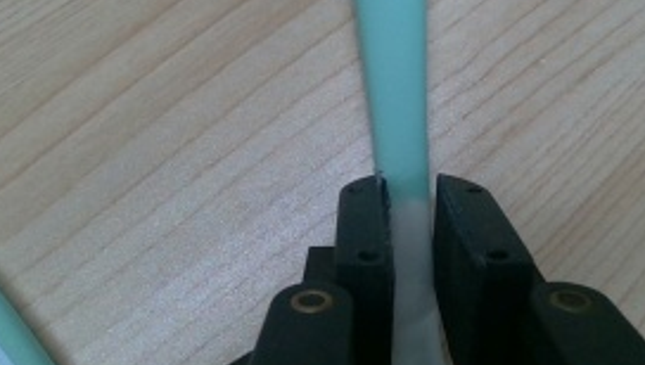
point (361,290) camera distance (centimeters) = 7.6
distance from the teal-handled utensil at (397,50) to point (193,242) (centimeters) = 6.0
distance from point (209,50) to point (250,126) (centimeters) = 2.2
depth reading for point (589,43) (centimeters) = 11.7
